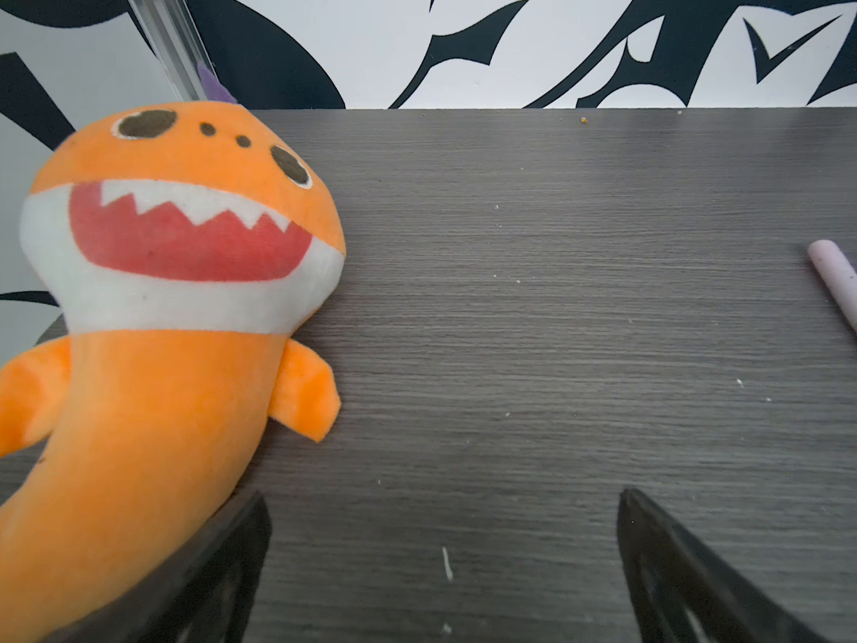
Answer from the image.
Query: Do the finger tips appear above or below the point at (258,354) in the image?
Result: The finger tips appear below the point at (258,354) in the image.
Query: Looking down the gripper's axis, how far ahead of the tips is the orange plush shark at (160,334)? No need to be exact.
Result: 53 millimeters along the approach axis.
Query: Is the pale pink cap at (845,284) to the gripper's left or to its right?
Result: Right, no doubt.
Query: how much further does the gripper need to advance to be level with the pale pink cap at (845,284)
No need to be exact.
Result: 121 millimeters in the pointing direction.
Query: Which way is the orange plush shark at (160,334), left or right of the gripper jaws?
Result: Going by the photo, left.
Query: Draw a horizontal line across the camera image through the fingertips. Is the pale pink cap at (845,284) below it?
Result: No.
